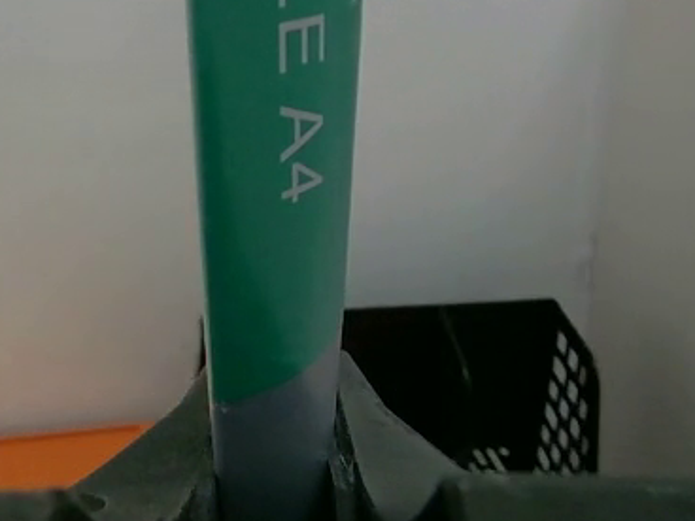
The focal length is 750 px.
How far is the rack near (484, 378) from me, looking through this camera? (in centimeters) Depth: 55.8 centimeters.
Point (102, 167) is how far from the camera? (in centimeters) 48.8 centimeters or so.
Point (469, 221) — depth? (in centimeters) The camera is 56.9 centimeters from point (469, 221).
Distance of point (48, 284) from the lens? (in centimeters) That's 51.6 centimeters.
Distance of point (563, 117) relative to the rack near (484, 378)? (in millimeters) Around 201 millimeters.
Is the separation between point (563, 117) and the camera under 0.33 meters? no
